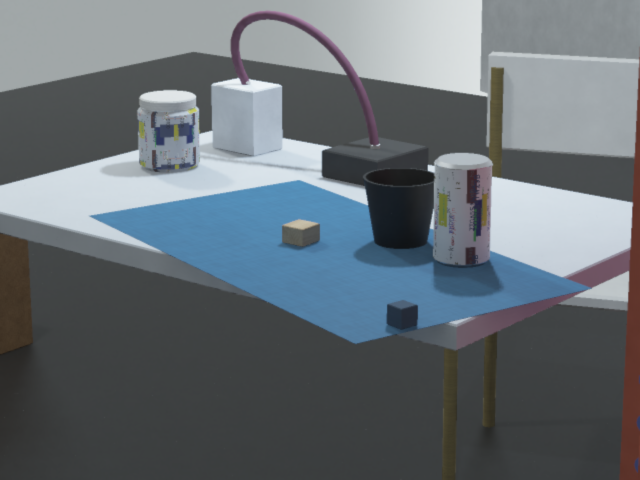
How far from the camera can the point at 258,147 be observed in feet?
8.573

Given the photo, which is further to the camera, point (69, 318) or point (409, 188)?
point (69, 318)

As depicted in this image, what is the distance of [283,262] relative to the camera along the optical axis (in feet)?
6.922

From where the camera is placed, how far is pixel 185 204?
92.86 inches

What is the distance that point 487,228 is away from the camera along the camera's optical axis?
6.840ft

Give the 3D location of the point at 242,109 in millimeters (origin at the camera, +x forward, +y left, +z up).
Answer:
(2604, 111, 188)

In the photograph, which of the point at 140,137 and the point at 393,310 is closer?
the point at 393,310

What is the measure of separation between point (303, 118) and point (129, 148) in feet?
2.666

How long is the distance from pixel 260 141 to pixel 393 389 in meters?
1.789

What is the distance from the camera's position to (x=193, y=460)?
390.8 cm

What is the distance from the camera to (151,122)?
250.2cm

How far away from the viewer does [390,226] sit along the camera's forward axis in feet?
7.055

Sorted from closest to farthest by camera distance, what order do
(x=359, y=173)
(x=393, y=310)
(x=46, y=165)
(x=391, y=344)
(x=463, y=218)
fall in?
1. (x=393, y=310)
2. (x=463, y=218)
3. (x=359, y=173)
4. (x=391, y=344)
5. (x=46, y=165)

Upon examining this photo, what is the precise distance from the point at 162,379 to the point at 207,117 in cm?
293.6

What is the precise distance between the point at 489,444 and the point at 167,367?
2.941ft

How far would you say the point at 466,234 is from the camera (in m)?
2.071

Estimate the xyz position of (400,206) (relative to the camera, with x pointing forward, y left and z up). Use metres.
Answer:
(2.136, -0.095, 0.040)
